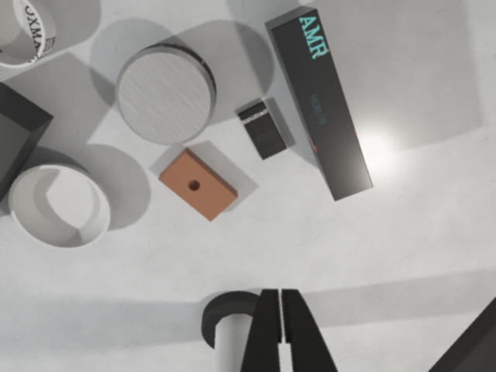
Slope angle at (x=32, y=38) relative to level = 0°
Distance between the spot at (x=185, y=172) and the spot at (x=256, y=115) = 0.09 meters
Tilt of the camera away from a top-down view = 26°
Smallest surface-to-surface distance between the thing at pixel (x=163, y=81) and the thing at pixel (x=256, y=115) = 0.02 meters
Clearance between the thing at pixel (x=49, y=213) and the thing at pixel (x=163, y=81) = 0.07 meters
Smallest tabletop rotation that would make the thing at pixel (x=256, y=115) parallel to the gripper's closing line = 63°
